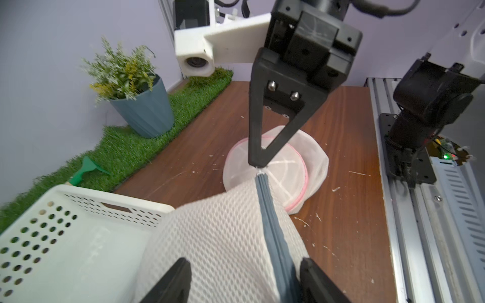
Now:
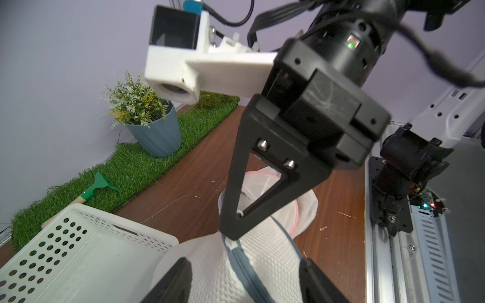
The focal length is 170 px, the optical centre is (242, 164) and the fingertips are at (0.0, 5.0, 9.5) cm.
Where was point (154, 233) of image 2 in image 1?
[148, 205]
